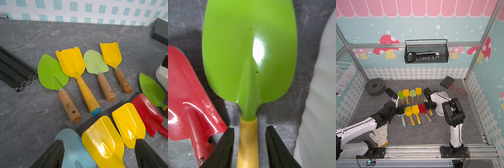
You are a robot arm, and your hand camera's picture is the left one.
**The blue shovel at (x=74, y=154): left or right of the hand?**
Left.

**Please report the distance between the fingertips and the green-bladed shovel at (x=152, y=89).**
~0.283 m.

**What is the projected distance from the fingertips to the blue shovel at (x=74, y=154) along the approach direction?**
~0.058 m.

